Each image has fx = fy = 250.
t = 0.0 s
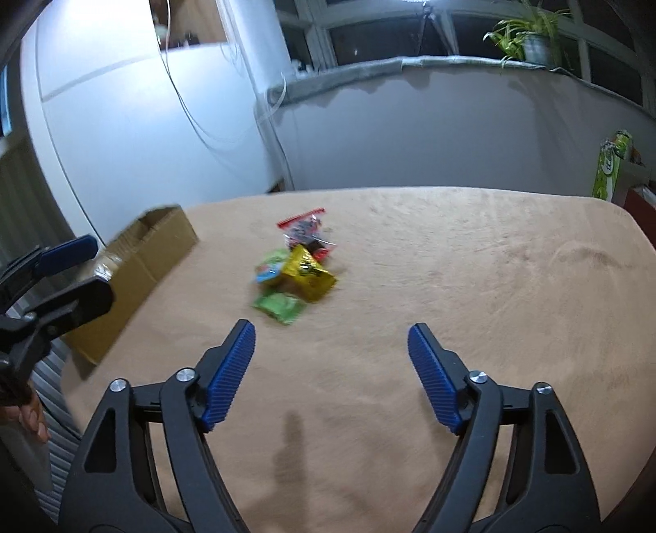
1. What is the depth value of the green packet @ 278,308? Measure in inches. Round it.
I'd say 8 inches.
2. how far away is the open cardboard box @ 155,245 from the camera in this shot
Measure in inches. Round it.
11 inches or so.
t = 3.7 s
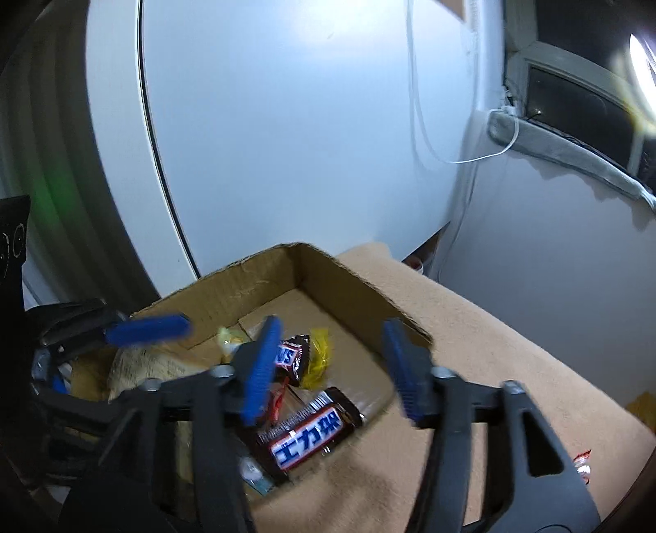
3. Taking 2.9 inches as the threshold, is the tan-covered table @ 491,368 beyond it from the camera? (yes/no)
yes
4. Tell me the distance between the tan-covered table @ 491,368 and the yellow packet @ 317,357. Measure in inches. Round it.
Straight line: 6 inches.
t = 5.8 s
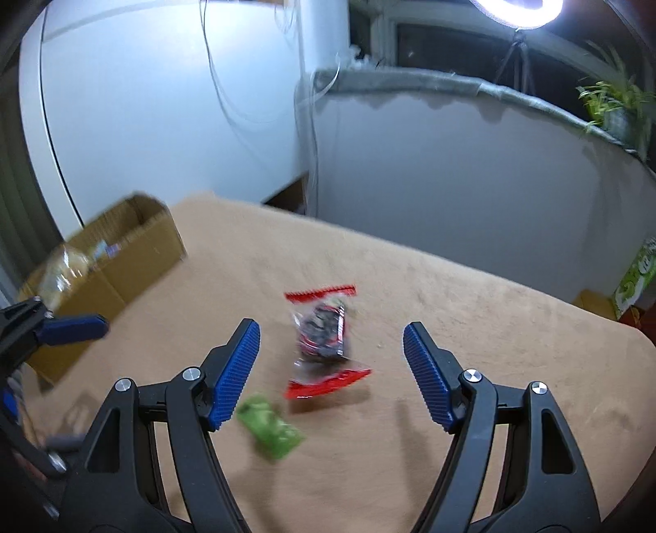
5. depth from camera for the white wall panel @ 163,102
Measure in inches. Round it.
12 inches.
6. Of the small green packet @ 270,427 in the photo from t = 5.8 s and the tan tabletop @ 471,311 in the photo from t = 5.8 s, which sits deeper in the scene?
That would be the tan tabletop.
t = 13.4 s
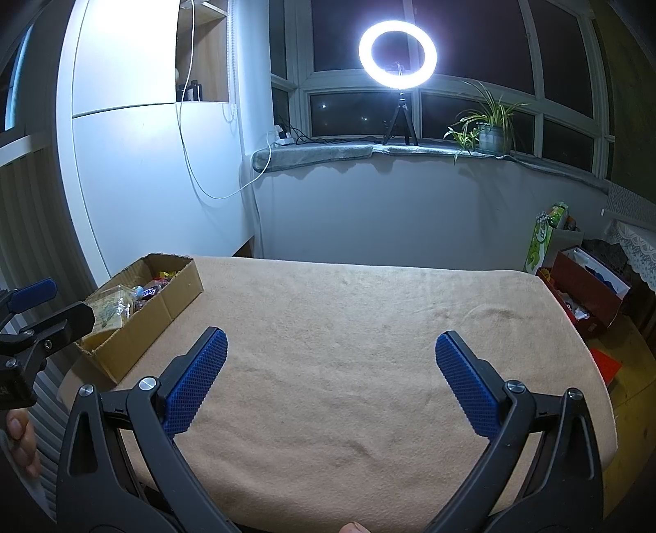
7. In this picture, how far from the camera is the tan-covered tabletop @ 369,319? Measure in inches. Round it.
Approximately 14 inches.
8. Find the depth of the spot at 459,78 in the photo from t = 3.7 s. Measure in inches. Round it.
About 14 inches.
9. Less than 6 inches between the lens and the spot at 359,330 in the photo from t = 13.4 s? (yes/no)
no
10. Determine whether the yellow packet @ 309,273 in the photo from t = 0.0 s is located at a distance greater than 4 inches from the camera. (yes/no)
yes
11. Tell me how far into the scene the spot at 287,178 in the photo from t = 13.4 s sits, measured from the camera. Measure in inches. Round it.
33 inches or so.
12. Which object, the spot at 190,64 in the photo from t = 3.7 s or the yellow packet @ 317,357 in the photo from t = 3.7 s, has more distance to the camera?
The yellow packet @ 317,357 in the photo from t = 3.7 s.
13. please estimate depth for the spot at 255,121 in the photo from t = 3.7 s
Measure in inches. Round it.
7 inches, roughly.
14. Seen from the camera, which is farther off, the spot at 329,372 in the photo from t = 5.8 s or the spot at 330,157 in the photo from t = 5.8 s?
the spot at 330,157 in the photo from t = 5.8 s
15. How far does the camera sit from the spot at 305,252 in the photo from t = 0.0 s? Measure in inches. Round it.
9 inches.
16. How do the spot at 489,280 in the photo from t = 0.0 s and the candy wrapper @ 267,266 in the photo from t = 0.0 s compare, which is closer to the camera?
Looks like the spot at 489,280 in the photo from t = 0.0 s.
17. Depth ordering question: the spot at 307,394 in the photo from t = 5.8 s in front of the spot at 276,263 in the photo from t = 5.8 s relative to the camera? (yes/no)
yes
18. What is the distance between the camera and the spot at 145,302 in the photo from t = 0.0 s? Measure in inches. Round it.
10 inches from the camera.
